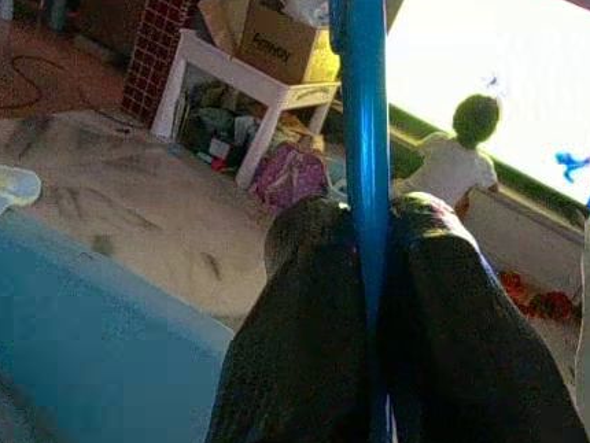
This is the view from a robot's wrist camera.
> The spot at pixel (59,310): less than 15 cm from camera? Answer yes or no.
No
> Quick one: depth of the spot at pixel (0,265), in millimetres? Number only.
344
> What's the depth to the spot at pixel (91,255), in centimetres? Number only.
34.6
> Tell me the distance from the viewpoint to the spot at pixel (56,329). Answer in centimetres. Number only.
34.4
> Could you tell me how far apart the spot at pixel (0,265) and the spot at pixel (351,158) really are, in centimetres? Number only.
32.1
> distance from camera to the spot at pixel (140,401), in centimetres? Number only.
34.2
